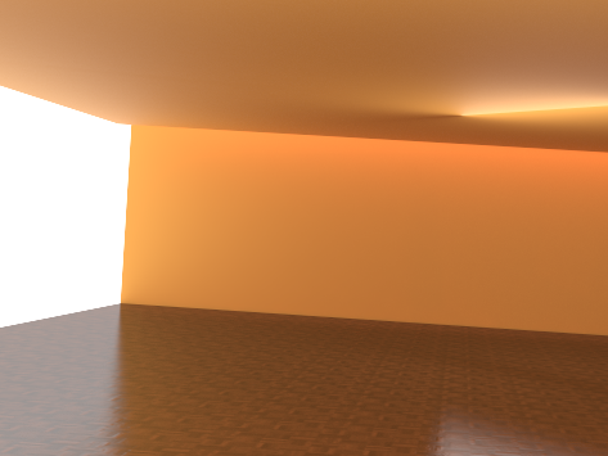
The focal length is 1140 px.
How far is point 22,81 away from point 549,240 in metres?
5.27

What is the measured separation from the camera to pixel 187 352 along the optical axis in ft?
24.6

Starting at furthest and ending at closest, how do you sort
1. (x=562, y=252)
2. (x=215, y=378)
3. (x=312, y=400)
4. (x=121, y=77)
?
(x=562, y=252)
(x=121, y=77)
(x=215, y=378)
(x=312, y=400)

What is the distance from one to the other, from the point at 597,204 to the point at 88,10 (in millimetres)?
6931

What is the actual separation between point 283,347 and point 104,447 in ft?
12.6

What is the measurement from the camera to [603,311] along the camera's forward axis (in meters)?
10.7

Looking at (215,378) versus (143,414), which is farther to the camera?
(215,378)

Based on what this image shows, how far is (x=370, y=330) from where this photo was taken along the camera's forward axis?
981cm

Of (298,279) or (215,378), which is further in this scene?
(298,279)

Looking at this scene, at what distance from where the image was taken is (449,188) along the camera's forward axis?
10896 millimetres

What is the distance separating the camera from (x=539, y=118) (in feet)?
25.7

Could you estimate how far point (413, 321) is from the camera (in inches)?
431

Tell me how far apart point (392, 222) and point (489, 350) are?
2.54 meters

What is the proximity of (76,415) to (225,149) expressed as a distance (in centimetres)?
642

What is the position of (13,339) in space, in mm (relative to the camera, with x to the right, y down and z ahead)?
(-1904, 738, 7695)

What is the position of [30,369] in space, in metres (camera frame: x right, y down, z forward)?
(-1.48, 0.77, 6.32)

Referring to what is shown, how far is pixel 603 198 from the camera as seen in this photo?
10691 mm

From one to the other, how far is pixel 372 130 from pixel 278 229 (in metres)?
1.86

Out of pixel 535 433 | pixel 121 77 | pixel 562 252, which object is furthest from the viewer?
pixel 562 252

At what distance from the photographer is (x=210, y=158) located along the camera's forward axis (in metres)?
11.2

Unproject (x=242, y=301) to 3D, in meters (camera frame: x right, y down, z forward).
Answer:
(-0.59, 0.71, 11.16)

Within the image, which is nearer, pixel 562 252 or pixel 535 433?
pixel 535 433

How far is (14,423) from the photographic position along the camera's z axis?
4721mm
